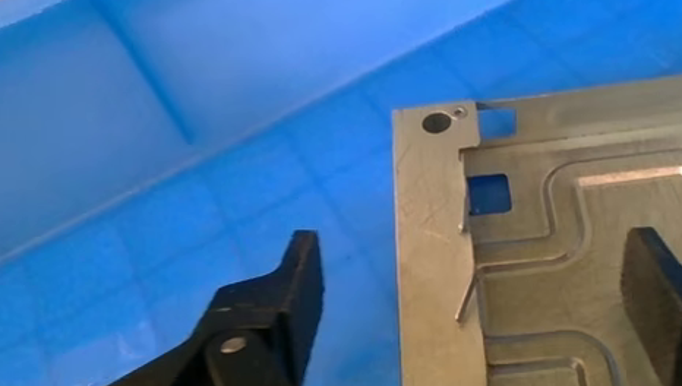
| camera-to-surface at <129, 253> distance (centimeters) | 25.1 |
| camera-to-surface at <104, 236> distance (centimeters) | 26.0 |
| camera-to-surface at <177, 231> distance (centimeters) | 25.1 |
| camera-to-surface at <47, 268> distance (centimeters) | 25.7 |
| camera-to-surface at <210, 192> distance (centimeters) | 25.9 |
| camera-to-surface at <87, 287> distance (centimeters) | 24.6 |
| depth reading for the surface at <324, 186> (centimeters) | 24.5 |
